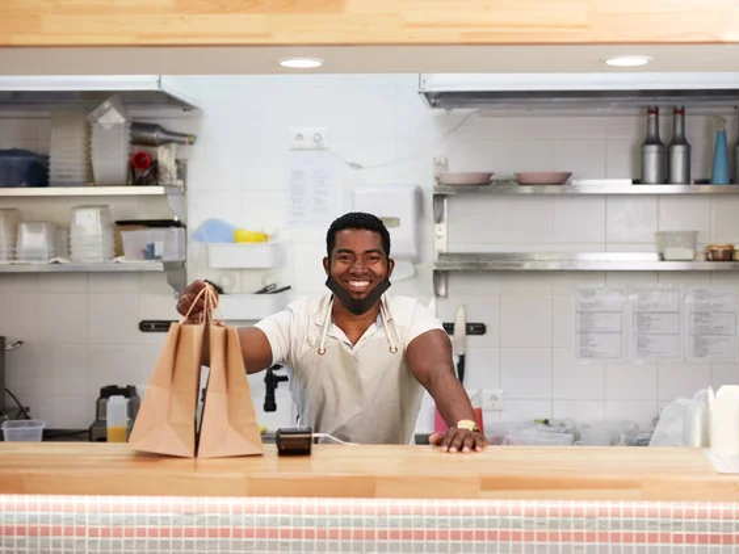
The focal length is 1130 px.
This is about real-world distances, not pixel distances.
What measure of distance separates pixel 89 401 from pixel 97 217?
88cm

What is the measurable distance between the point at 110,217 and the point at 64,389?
84 centimetres

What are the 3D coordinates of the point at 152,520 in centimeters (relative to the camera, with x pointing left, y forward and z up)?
(44, 231, -50)

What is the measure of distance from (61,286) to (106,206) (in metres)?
0.46

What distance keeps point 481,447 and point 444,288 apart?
2545mm

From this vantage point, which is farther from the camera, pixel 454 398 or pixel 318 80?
pixel 318 80

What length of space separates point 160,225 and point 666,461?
123 inches

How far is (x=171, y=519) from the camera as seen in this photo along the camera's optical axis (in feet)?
7.58

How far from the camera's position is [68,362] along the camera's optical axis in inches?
207

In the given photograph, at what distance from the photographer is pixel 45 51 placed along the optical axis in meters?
2.94

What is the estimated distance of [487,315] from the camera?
5.11 meters

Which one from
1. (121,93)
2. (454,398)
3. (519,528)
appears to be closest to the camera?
(519,528)

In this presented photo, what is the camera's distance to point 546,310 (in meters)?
5.10

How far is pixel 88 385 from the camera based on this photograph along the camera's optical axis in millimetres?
5244

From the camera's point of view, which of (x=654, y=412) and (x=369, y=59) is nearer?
(x=369, y=59)

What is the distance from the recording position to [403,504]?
90.5 inches

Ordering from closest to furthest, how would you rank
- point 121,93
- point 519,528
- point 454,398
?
point 519,528, point 454,398, point 121,93

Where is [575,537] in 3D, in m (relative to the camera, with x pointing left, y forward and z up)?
(-0.42, 2.29, -0.53)

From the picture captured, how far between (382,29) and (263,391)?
263 cm

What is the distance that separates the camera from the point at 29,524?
7.67 ft

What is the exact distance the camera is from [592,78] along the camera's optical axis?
4.50 m

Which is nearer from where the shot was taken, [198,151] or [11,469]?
[11,469]

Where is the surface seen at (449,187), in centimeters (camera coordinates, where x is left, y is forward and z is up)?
(-35, 487, 39)
